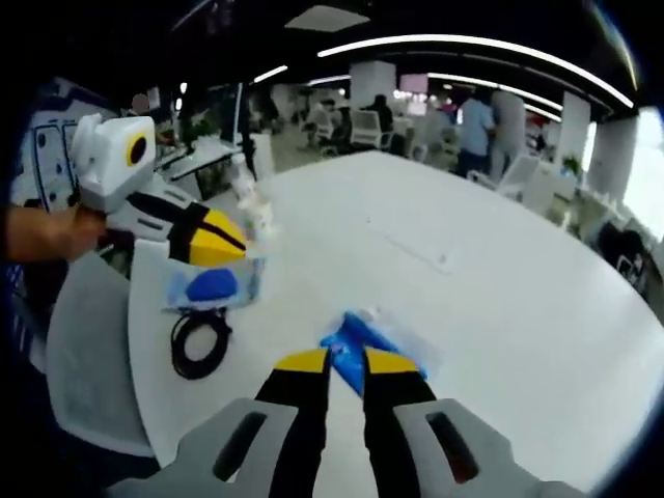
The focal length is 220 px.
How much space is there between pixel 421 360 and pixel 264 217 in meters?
0.394

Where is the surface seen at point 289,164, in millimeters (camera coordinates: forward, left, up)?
(3298, 831, 1426)

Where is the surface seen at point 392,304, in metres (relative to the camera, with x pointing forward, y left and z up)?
(0.328, -0.079, -0.080)

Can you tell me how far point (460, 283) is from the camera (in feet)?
1.157

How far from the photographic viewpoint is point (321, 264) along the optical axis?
0.404 meters

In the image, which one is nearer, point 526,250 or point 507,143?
point 526,250

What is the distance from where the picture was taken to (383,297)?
34.0cm

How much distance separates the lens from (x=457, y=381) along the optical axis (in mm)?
220

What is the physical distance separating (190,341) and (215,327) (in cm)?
5.3

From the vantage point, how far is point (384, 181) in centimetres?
73.4

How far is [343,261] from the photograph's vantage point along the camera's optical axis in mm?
406

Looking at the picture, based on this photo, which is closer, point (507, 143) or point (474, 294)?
point (474, 294)

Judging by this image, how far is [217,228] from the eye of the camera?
0.172 metres

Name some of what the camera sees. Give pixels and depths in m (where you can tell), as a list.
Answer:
- clear bottle (252, 202)
- coiled black cable (202, 342)
- blue packet (358, 338): 0.261 m

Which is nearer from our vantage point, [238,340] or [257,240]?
[238,340]

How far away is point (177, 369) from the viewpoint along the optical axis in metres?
0.221

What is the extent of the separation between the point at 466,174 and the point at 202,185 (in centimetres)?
270.5

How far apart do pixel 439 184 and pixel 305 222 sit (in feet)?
1.721
